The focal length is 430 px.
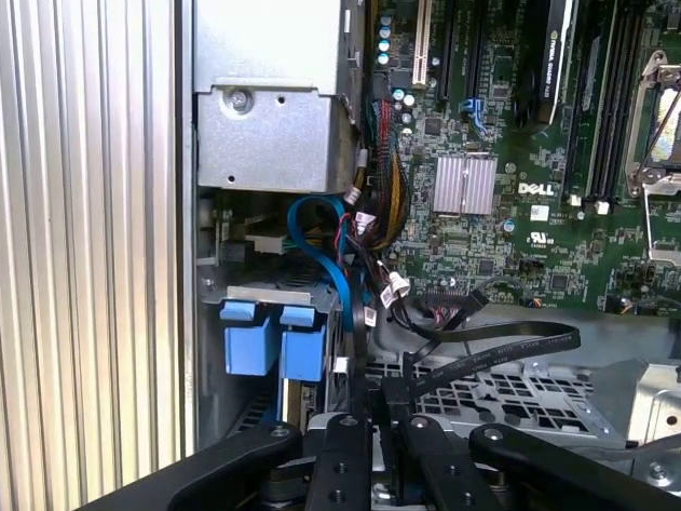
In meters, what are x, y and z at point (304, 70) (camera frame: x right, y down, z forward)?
(-0.016, -0.081, 0.189)

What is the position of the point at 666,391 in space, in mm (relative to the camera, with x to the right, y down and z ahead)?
(201, 84, 260)

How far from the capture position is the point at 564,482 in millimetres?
91

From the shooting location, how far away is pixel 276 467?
0.351ft

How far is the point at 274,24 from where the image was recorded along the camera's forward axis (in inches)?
7.35

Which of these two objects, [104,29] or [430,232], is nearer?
[430,232]

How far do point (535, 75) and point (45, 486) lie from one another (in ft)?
1.902

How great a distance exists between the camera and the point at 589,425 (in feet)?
0.923

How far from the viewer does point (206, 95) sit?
196mm

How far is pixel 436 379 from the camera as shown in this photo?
182 millimetres

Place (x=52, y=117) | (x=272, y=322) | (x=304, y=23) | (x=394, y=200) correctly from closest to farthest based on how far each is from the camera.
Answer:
(x=304, y=23) → (x=272, y=322) → (x=394, y=200) → (x=52, y=117)

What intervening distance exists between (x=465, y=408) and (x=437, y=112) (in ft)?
0.713

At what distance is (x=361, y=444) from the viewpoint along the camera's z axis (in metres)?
0.104

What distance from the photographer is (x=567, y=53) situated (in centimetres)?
24.4

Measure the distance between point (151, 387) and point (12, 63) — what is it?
31.7 centimetres

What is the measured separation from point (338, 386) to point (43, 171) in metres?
0.333

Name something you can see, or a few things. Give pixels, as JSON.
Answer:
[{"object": "flat black wire", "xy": [501, 352]}]

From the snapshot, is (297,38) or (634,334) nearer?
(297,38)
